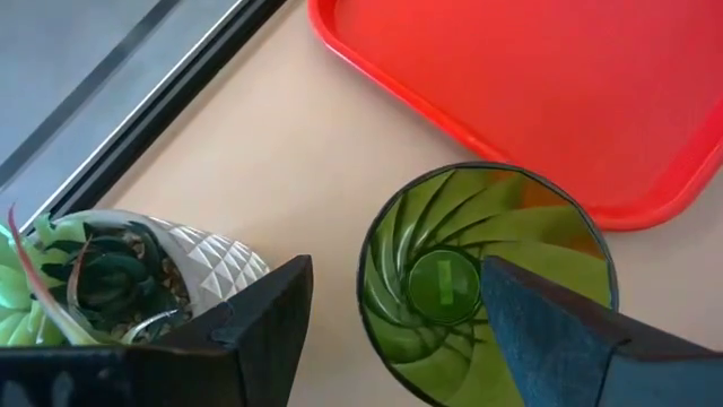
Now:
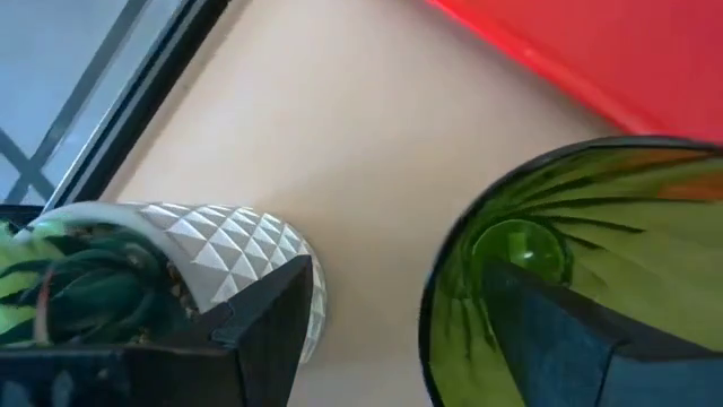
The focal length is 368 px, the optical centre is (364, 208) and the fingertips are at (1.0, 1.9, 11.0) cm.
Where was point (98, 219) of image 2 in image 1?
[116, 218]
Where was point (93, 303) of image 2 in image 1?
[112, 275]
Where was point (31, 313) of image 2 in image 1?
[59, 281]
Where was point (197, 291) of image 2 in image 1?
[188, 279]
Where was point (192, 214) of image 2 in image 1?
[183, 227]
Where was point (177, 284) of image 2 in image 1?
[169, 278]
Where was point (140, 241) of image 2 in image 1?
[147, 237]
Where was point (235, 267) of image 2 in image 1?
[217, 268]
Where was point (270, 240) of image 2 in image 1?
[242, 257]
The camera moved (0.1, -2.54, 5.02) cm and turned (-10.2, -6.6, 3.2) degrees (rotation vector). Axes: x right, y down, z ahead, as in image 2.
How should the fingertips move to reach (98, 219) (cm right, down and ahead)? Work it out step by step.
In image 1: (116, 218)
Lens distortion: small
Corrected for the turn = (116, 218) rotated by (10.2, 6.6, -3.2) degrees = (171, 166)
Parallax in x = 171 - 98 = 73 px
Pixels from centre = 171 - 364 = -193 px
Depth = (focal length · move right - pixels from centre · move ahead) / parallax = (368 · 0.1 - (-193) · 5.02) / 73 = (36.8 - (-968.86)) / 73 = 1005.66 / 73 = 13.8 cm
Right of the camera ≈ -10.1 cm
Down from the camera ≈ 0.5 cm
From the fingertips = (right, down, depth) - fingertips = (-10.1, 0.5, 13.8) - (1.0, 1.9, 11.0) = (-11.1, -1.4, 2.8) cm
If I closed now, would that point be between the fingertips? no
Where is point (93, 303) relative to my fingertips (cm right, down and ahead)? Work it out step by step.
In image 1: (112, 275)
Lens distortion: small
Corrected for the turn = (112, 275) rotated by (10.2, 6.6, -3.2) degrees = (176, 218)
Parallax in y = 218 - 303 = -85 px
Pixels from centre = 218 - 208 = 10 px
Depth = (focal length · move down - pixels from centre · move ahead) / parallax = (368 · (-2.54) - 10 · 5.02) / (-85) = (-934.72 - 50.2) / (-85) = -984.92 / (-85) = 11.6 cm
Right of the camera ≈ -8.7 cm
Down from the camera ≈ 3.1 cm
From the fingertips = (right, down, depth) - fingertips = (-8.7, 3.1, 11.6) - (1.0, 1.9, 11.0) = (-9.7, 1.2, 0.6) cm
If I closed now, would that point be between the fingertips? no
